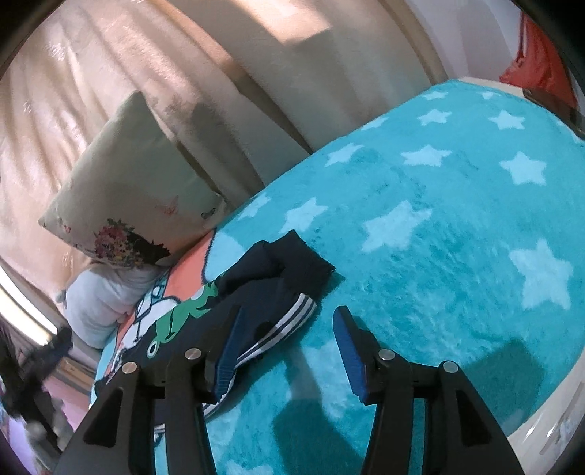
* **the spot at (x=343, y=315)/the spot at (x=167, y=97) farther from lens:** spot at (x=167, y=97)
* **the spot at (x=343, y=315)–the spot at (x=203, y=158) distance (cm):** 32.6
* **estimated depth of the spot at (x=113, y=283) (cm):** 38.8
* **camera range to the spot at (x=189, y=110) (cm):** 28.1
* **the spot at (x=203, y=158) vs the spot at (x=399, y=158) farther:** spot at (x=203, y=158)
* **the spot at (x=442, y=103) camera depth (cm):** 22.9
* **3D dist the spot at (x=189, y=110) to the spot at (x=167, y=97) (cm):** 4.5
* **the spot at (x=442, y=103) / the spot at (x=399, y=158) distance (cm):** 17.1
